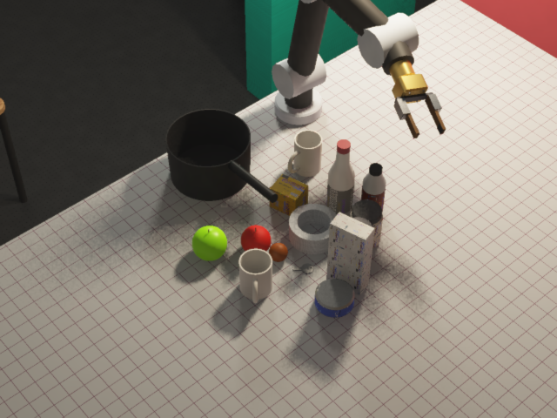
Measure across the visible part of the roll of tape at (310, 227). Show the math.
Physical span ≈ 12.0 cm
Opposite edges: (304, 252), (316, 203)
Apparent span = sqrt((316 - 304)^2 + (252 - 203)^2) = 50 px
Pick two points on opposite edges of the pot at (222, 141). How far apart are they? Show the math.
Physical span ≈ 22.0 cm
Opposite edges: (221, 198), (223, 110)
Apparent span = sqrt((223 - 221)^2 + (198 - 110)^2) = 88 px
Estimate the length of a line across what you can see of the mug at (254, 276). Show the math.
Physical span ≈ 6.8 cm
Opposite edges: (239, 276), (271, 276)
Apparent span = 271 - 239 = 32 px
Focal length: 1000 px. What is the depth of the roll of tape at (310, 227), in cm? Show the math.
Distance = focal length * physical span / apparent span = 1000 * 12.0 / 50 = 240.0 cm
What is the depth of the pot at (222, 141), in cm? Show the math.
Distance = focal length * physical span / apparent span = 1000 * 22.0 / 88 = 250.0 cm
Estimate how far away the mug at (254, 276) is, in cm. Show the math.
Distance = focal length * physical span / apparent span = 1000 * 6.8 / 32 = 212.5 cm
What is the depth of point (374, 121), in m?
2.54
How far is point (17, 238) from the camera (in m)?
2.27
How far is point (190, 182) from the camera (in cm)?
231.5
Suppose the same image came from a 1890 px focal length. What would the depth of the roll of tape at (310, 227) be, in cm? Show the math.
Distance = focal length * physical span / apparent span = 1890 * 12.0 / 50 = 453.6 cm
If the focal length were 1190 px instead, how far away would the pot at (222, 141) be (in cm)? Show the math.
Distance = focal length * physical span / apparent span = 1190 * 22.0 / 88 = 297.5 cm
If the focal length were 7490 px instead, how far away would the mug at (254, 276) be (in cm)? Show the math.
Distance = focal length * physical span / apparent span = 7490 * 6.8 / 32 = 1591.6 cm
